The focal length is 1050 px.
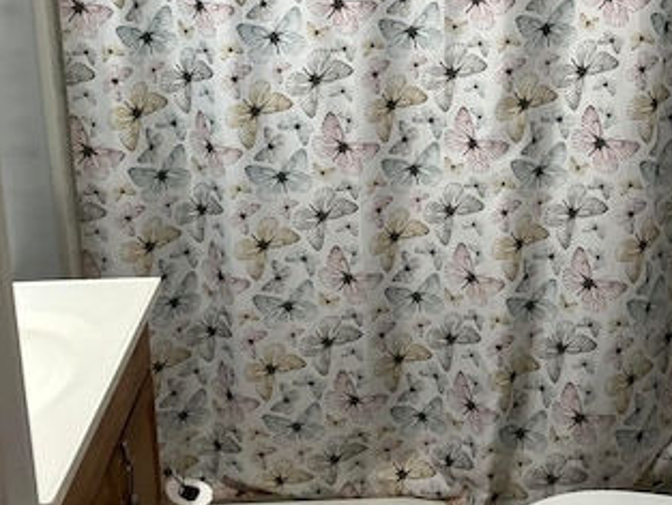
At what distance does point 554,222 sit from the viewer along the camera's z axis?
2.30 metres

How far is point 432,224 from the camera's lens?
233 cm

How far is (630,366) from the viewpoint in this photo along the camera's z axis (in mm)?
2384

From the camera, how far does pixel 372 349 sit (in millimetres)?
2436

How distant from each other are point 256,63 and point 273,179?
10.1 inches

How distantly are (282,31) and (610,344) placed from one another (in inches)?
39.7

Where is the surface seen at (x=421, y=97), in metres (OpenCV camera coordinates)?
(0.19, -0.34, 2.25)

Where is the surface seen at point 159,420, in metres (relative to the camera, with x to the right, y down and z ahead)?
(-0.41, 0.39, 2.50)

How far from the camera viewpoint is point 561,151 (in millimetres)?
2252

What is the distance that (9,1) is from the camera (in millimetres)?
2087

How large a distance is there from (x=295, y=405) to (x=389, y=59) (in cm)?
84

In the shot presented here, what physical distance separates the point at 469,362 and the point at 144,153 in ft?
2.86

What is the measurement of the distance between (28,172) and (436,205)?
0.87 meters

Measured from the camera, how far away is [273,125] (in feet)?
7.47

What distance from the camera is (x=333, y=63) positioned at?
7.32ft

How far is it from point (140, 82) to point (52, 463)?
1.21 metres

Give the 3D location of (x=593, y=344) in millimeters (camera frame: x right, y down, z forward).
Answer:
(581, 207, 2352)

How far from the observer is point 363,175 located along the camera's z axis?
229cm
